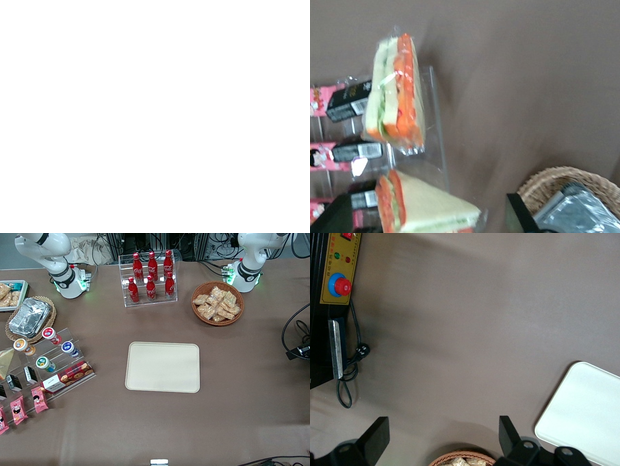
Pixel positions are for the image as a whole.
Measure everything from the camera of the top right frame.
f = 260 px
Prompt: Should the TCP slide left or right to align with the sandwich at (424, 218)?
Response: left

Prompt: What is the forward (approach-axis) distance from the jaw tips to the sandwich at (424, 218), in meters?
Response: 0.116m

